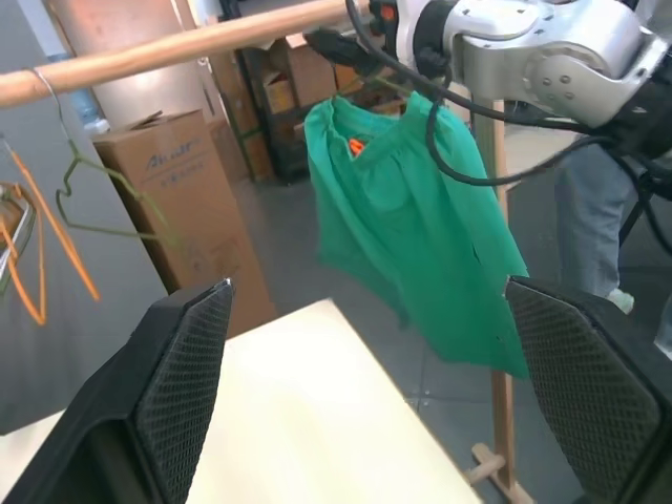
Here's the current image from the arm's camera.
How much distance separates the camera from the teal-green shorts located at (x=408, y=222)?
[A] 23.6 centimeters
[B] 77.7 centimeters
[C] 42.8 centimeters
[C]
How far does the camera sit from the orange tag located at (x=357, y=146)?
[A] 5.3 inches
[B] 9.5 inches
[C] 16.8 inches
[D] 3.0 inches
[C]
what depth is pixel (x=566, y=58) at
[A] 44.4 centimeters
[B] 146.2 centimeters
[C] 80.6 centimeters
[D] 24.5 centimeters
[D]
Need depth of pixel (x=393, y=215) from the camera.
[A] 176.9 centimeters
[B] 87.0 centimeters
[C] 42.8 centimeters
[C]
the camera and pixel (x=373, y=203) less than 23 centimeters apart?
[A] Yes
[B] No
[B]
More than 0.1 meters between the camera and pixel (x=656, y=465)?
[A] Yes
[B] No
[B]
